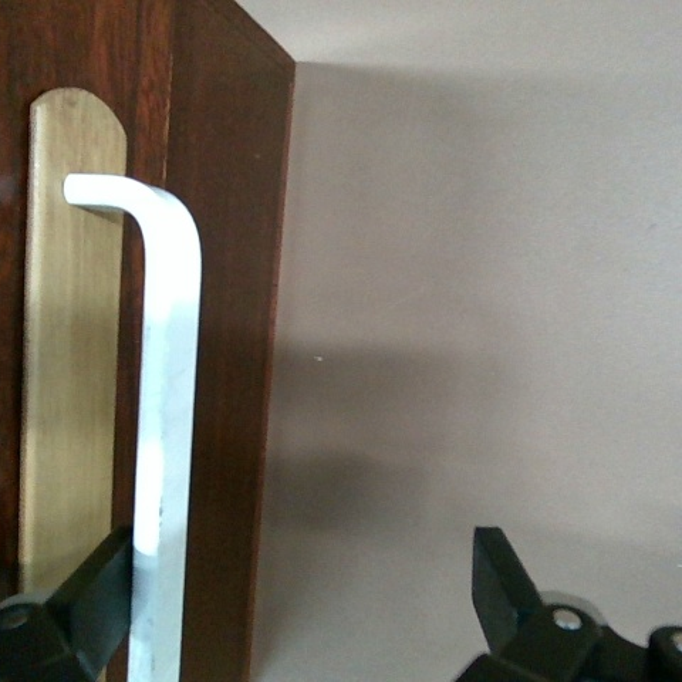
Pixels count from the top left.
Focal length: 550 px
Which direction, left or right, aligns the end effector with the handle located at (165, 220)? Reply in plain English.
Confirmed: left.
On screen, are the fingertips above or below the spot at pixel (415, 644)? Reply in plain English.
In the image, the fingertips are above the spot at pixel (415, 644).
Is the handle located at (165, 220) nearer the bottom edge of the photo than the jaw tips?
No.
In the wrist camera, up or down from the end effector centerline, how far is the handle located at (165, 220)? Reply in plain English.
9.5 centimetres up.
